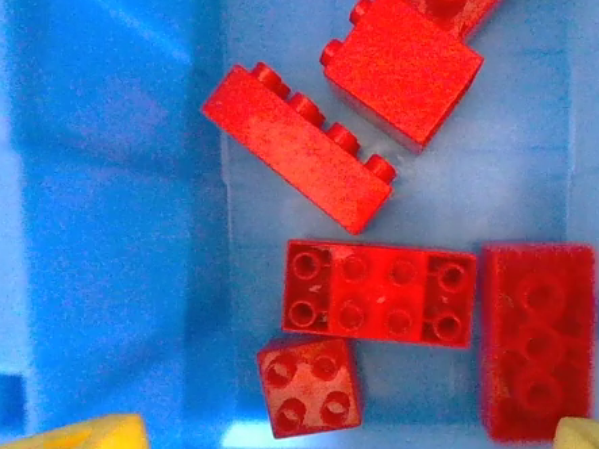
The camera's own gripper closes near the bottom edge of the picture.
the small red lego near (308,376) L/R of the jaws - left
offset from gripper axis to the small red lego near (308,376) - 1.4 cm left / 4.5 cm down
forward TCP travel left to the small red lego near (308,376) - 7.2 cm
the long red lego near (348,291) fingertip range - 8.0 cm
